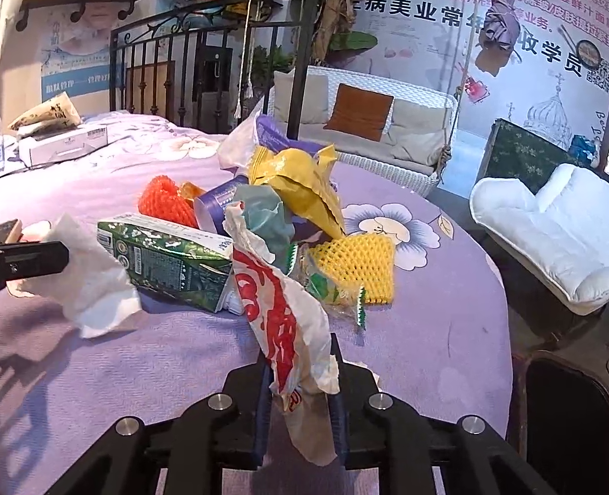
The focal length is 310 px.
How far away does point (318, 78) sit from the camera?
5.969 feet

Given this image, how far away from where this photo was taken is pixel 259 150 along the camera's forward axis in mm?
265

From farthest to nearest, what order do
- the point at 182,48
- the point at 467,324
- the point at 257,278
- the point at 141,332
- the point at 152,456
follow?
the point at 182,48 → the point at 467,324 → the point at 141,332 → the point at 257,278 → the point at 152,456

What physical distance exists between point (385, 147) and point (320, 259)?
1.410 meters

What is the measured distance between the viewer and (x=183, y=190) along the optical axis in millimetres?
331

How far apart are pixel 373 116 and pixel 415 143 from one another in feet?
1.566

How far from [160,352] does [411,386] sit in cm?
16.8

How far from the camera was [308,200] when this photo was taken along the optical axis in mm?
278

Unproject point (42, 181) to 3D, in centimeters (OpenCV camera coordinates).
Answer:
(-51.4, -14.2, 42.8)

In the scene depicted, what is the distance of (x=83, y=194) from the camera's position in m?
0.376

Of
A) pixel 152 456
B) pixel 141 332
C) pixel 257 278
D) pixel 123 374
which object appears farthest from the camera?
pixel 141 332

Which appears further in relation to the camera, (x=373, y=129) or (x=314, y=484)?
(x=373, y=129)

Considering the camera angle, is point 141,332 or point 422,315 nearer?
point 141,332

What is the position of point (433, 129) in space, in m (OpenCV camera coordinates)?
(0.710, -0.657, 1.499)

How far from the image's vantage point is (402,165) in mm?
1330

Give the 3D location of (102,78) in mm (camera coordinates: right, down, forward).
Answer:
(-1157, -1008, 1288)

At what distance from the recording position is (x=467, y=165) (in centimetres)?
218.2

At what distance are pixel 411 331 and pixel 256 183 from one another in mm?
178

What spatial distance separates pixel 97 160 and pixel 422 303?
2.257 feet

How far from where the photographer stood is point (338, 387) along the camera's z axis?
8.3 cm

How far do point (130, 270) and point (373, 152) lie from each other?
140.8 cm

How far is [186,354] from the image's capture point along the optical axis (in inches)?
6.98

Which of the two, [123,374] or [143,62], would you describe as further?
[143,62]
